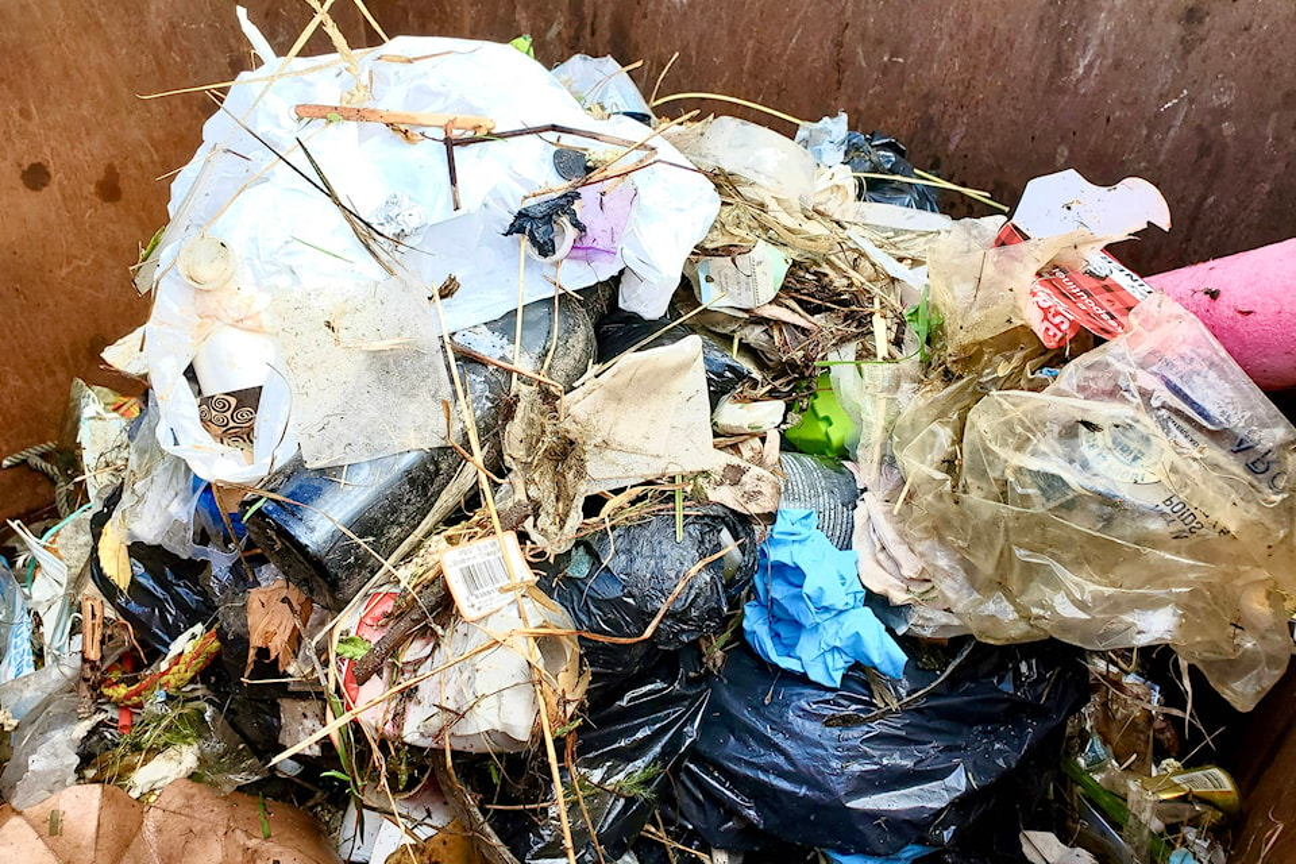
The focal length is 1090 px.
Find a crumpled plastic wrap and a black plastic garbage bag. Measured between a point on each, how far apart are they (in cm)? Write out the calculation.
Crumpled plastic wrap: at (370, 186), depth ≈ 73.2 cm
Black plastic garbage bag: at (645, 583), depth ≈ 69.1 cm
Offset across the image ≈ 32.1 cm
Depth offset = 73.2 − 69.1 = 4.1 cm
Total distance = √(offset across the image² + depth offset²) = √(32.1² + 4.1²) = 32.4 cm
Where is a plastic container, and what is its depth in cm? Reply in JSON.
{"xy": [405, 474], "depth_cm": 69.2}
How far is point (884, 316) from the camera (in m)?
0.831
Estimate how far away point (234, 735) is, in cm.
80.9
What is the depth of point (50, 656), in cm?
85.0
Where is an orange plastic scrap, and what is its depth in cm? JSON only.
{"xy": [162, 677], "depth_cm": 78.0}
